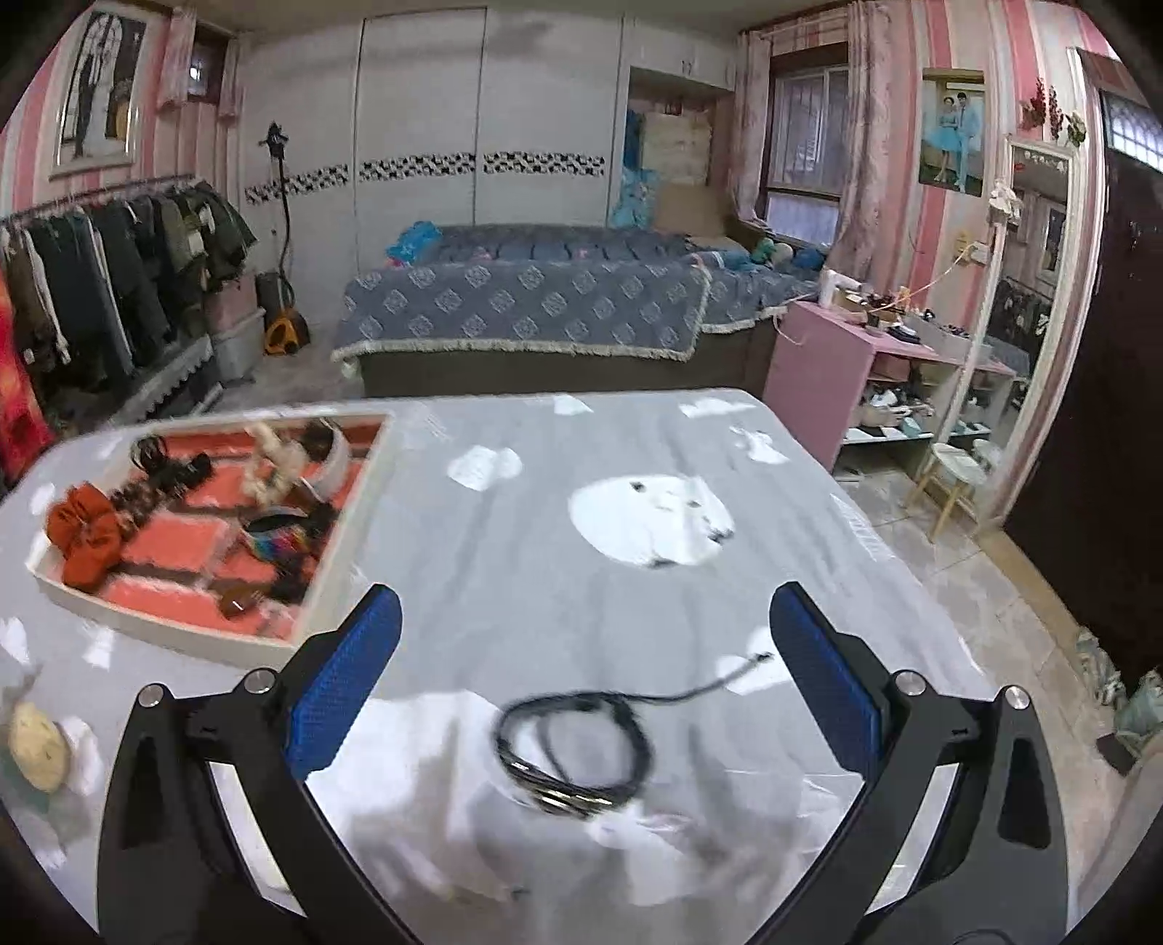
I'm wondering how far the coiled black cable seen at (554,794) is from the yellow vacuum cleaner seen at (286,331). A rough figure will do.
3310 mm.
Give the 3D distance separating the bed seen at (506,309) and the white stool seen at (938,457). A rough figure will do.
1747 mm.
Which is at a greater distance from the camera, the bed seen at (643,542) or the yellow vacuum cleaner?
The yellow vacuum cleaner.
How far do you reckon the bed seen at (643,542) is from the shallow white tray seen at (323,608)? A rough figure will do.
201 mm.
